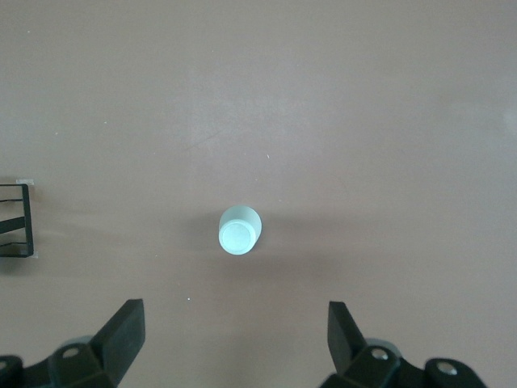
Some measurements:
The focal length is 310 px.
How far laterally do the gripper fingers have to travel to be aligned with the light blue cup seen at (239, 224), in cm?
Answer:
left 1.8 cm
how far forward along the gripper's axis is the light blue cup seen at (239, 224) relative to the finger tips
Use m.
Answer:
0.311 m
